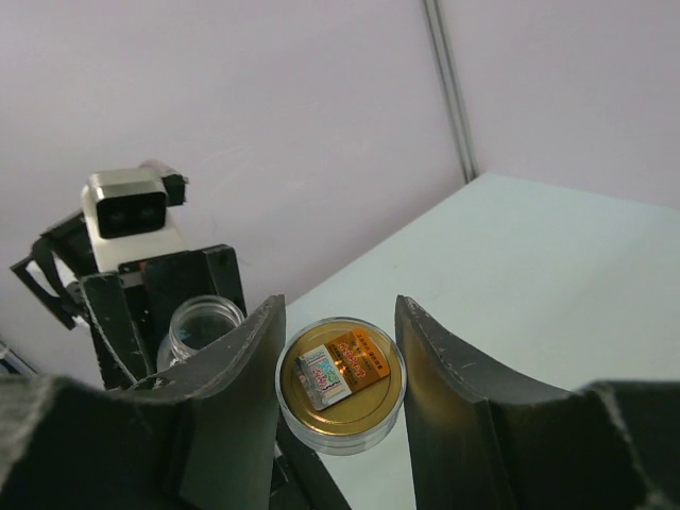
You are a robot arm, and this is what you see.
Operator: Between the spot at (522, 151) and the spot at (131, 137), what's the distance in cm? Roughly is fine. Just the number.
Robot: 78
Operator: Distance from camera to the spot at (522, 151): does it exceed 130 cm?
Robot: No
Operator: Could you estimate how far the spot at (131, 137) is from the camera in cm? Roughly is fine. Just the number.
Robot: 70
